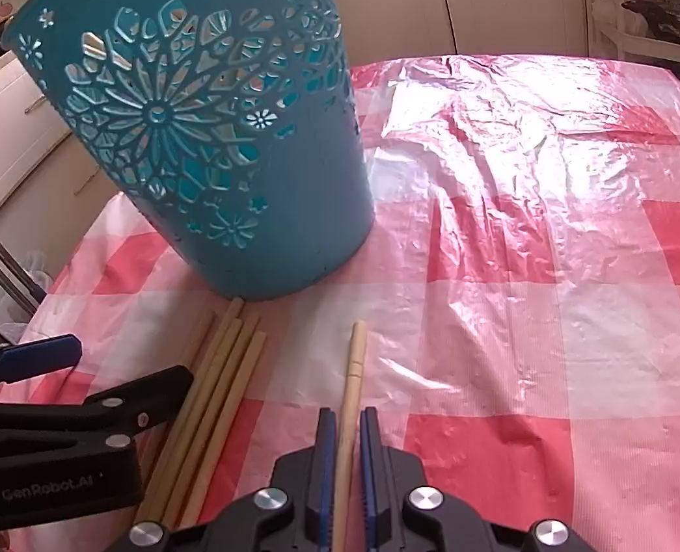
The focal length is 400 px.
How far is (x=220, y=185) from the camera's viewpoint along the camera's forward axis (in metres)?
0.133

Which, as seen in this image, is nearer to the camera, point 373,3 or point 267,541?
point 267,541

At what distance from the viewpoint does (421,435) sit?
4.66 inches

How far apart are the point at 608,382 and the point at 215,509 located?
143 millimetres

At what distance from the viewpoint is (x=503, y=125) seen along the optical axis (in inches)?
8.99

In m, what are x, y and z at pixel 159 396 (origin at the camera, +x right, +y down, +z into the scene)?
(-0.068, 0.043, 0.133)

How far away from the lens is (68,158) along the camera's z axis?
1.021m

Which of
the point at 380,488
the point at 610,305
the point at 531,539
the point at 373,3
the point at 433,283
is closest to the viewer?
the point at 531,539

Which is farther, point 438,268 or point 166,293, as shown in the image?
point 166,293

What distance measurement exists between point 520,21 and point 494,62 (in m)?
0.773

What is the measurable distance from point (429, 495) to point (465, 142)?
0.206m

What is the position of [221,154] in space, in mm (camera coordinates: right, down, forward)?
(-39, -41, 125)

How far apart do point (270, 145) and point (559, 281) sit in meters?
0.120

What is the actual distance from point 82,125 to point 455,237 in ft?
0.518

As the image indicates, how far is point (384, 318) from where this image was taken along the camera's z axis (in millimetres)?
155

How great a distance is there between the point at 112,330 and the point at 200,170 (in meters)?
0.132

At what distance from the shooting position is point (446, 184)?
7.95 inches

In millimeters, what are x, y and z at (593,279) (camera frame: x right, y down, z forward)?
(101, -1, 137)

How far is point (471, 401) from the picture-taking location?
0.121 m

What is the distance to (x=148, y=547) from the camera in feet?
0.182

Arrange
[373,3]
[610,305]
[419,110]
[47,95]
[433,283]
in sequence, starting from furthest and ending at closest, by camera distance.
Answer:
[373,3] > [419,110] > [433,283] > [610,305] > [47,95]

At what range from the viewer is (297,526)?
7.0cm

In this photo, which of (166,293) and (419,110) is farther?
(419,110)
